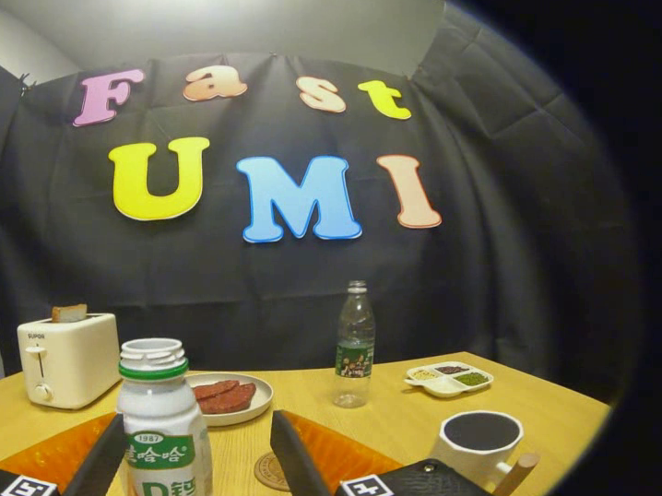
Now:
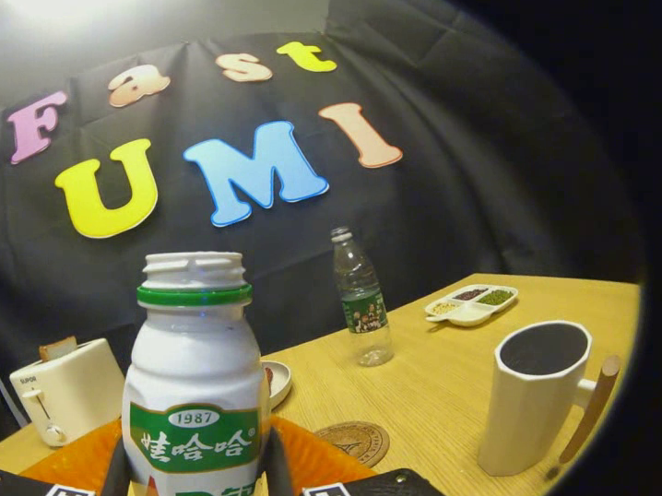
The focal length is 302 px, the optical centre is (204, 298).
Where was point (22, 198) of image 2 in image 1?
[72, 161]
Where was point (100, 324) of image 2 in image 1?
[111, 297]
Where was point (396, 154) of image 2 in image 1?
[436, 220]
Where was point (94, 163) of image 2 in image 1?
[151, 147]
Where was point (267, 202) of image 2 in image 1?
[300, 232]
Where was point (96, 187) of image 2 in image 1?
[146, 171]
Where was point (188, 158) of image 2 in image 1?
[240, 168]
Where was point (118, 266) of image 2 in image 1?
[144, 248]
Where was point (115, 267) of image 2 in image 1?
[142, 248]
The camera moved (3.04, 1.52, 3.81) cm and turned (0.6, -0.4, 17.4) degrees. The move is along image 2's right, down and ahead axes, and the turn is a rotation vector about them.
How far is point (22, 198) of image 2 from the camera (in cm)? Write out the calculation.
In image 1: (72, 161)
Lens distortion: too large to triangulate
Depth by eye ≈ 78.5 cm
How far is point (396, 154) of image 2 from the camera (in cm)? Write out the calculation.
In image 1: (436, 220)
Lens distortion: too large to triangulate
Depth by eye ≈ 70.2 cm
